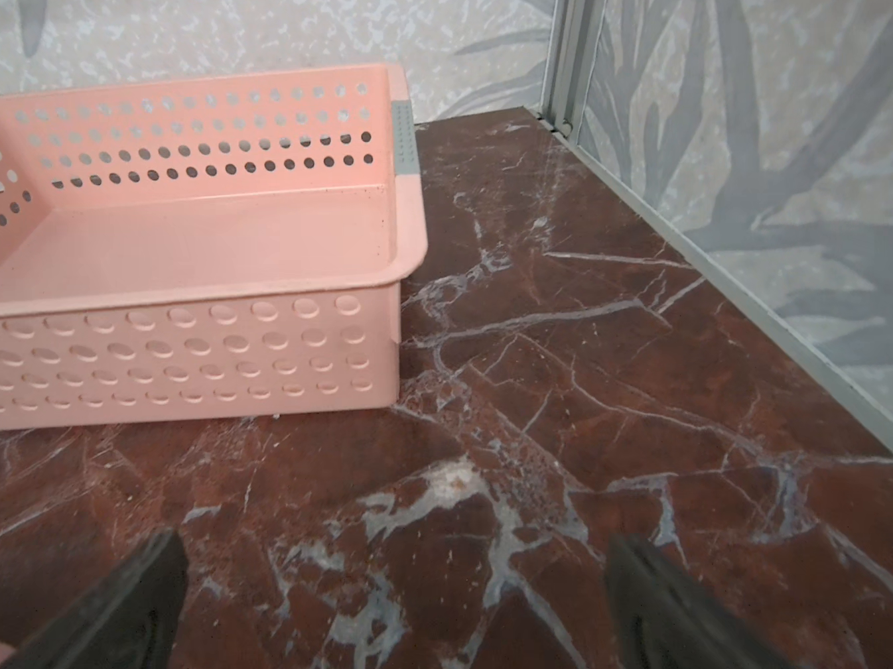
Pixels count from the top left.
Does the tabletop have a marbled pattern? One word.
Yes
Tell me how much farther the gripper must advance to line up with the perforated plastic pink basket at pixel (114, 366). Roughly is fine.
Roughly 86 mm
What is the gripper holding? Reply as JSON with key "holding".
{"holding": null}
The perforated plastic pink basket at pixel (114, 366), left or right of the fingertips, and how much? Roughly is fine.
Left 113 mm
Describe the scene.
A pink plastic basket with rows of round holes and dimples sits on the left of a dark reddish-brown marbled surface with pale veins. Behind and to the right are pale panels with a grey leafy pattern. Two blurry dark gripper fingers show at the bottom of the view.
